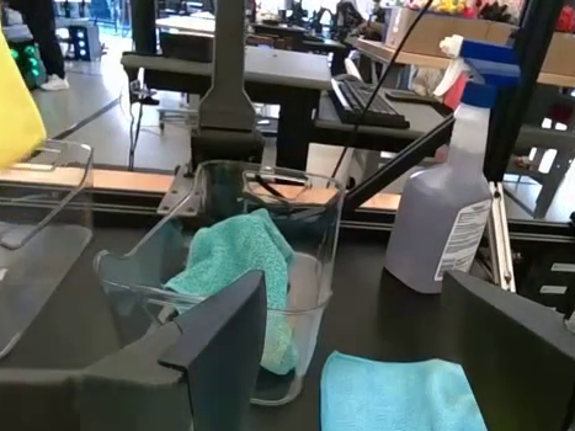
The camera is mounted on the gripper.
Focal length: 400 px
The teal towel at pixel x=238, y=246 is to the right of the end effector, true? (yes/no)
No.
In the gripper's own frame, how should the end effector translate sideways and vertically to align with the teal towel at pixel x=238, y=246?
Left 87 millimeters; down 91 millimeters.
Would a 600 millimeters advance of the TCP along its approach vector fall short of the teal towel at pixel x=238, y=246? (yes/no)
No.
